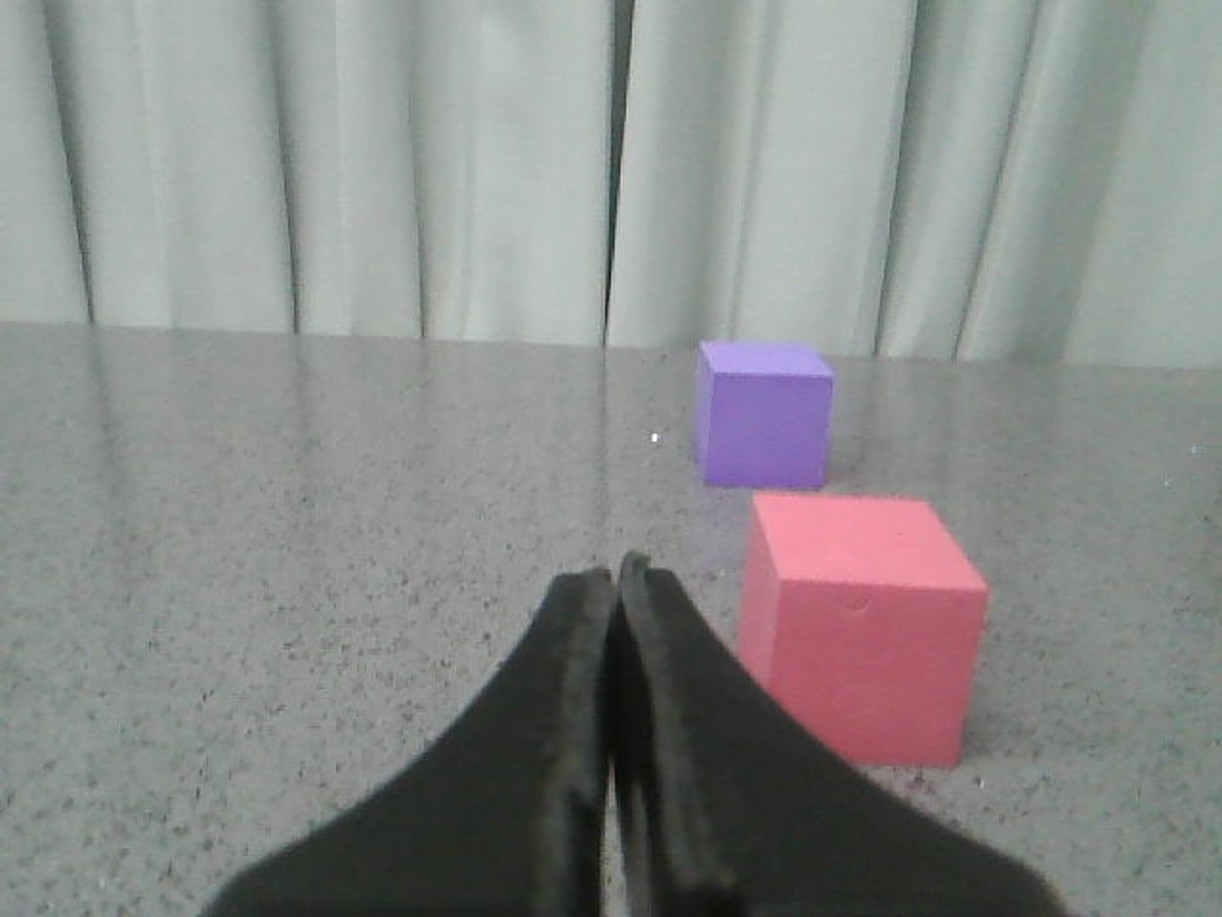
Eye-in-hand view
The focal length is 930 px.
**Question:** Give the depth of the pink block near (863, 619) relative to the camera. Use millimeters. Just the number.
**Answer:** 266

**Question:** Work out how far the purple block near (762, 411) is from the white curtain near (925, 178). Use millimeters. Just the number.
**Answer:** 337

